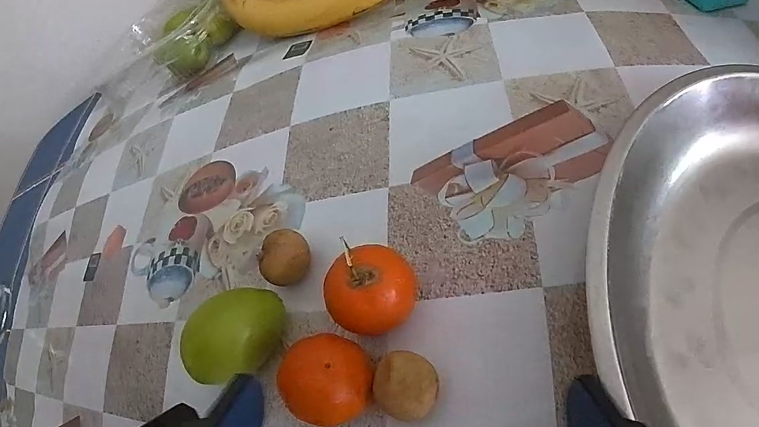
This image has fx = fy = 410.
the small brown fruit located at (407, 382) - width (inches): 0.9
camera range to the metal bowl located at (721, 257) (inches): 5.5
